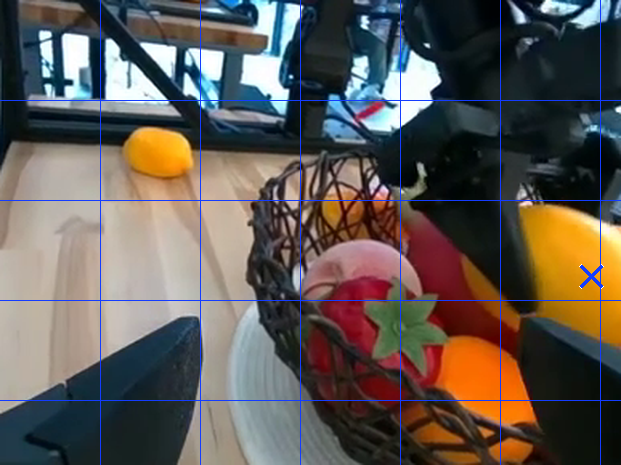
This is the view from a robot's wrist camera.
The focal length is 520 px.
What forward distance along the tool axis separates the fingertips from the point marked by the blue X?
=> 5.0 inches
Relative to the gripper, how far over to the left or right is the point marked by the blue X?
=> right: 4.5 inches
